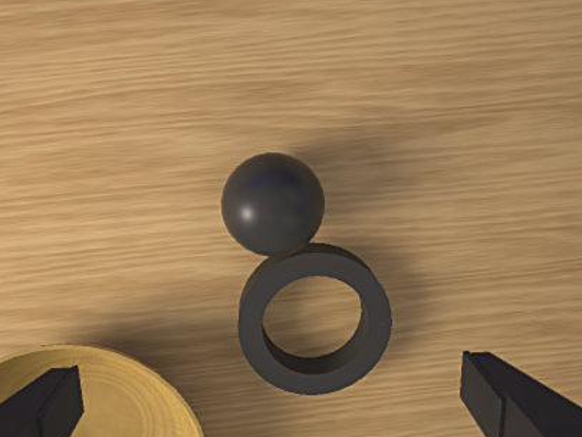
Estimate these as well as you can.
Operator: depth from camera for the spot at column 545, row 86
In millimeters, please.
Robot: 348 mm.
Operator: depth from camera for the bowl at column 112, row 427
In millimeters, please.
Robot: 381 mm.
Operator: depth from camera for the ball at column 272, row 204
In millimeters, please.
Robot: 284 mm.
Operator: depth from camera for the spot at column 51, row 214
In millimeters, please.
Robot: 340 mm.
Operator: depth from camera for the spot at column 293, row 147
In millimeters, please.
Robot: 343 mm.
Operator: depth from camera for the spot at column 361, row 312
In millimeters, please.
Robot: 377 mm.
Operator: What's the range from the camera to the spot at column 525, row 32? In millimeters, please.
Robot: 338 mm.
